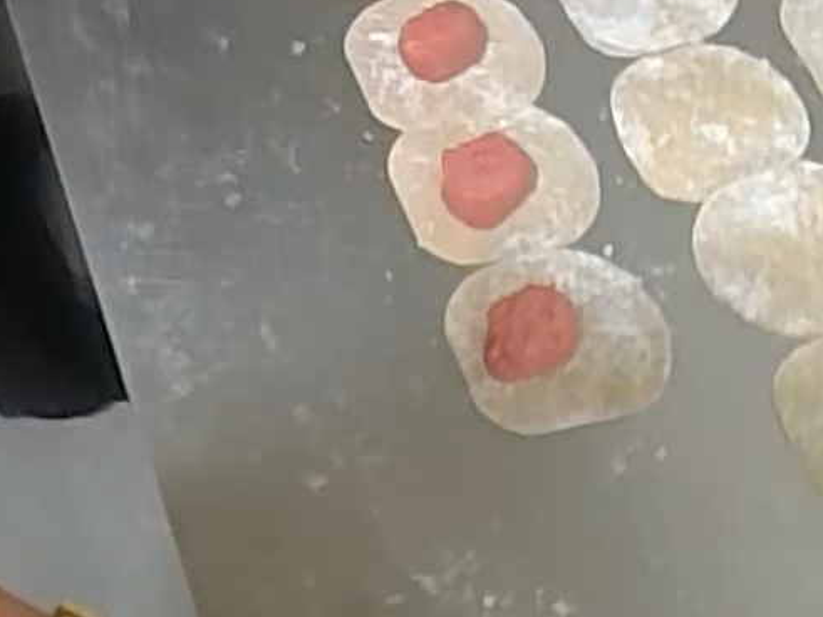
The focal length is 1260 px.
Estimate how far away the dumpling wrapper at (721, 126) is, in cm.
57.5
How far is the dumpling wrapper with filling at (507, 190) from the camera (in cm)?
55.5
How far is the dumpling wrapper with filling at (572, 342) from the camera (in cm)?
51.9
